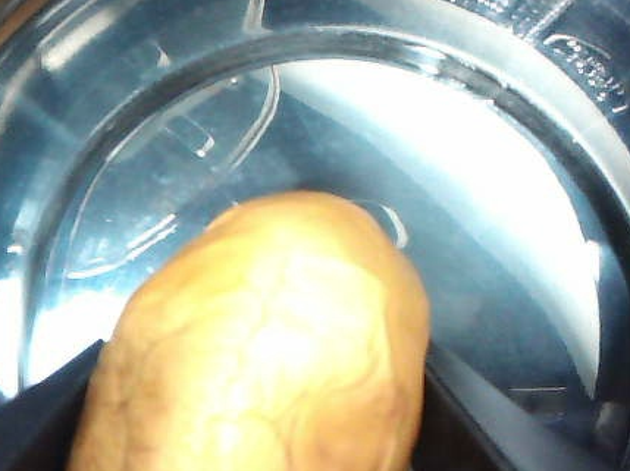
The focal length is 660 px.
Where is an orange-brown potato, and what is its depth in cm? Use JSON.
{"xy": [260, 389], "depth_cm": 7.6}
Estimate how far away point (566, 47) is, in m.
0.13
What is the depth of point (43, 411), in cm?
9.3
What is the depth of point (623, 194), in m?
0.14
